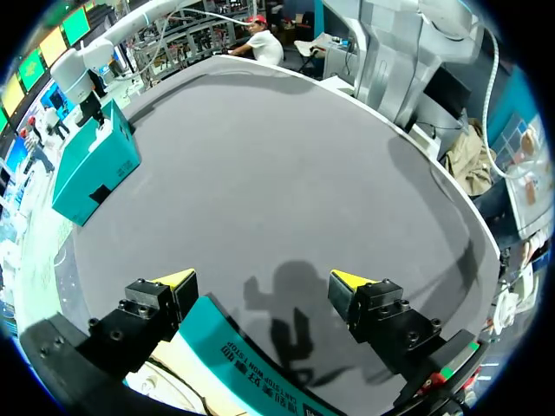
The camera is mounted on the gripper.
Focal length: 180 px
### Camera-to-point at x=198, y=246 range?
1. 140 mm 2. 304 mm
2

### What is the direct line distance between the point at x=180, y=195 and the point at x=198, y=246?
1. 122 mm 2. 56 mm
1

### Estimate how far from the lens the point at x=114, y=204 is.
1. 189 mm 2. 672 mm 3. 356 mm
3

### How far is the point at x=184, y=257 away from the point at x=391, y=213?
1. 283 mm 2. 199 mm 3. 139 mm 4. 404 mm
4

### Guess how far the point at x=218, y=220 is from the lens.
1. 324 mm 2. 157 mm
1

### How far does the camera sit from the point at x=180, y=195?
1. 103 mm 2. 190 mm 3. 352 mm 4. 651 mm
3

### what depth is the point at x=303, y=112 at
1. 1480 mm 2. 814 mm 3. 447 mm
3

